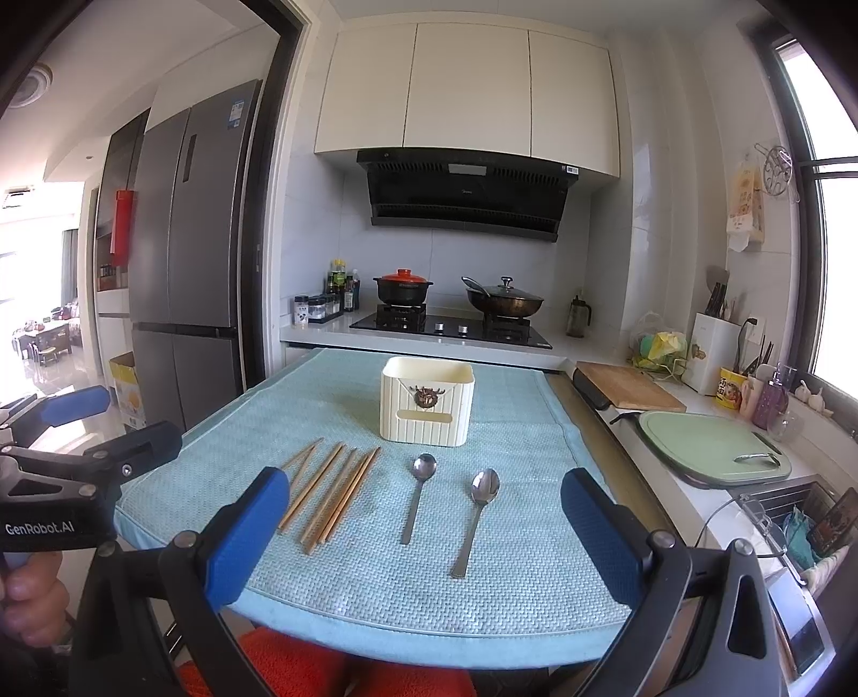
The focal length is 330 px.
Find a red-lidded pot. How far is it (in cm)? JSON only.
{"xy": [397, 289], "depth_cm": 129.0}
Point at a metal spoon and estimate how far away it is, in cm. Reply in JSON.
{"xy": [487, 482], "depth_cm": 46.0}
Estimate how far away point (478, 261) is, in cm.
153.1
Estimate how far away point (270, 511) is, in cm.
9.1
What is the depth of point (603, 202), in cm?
118.3
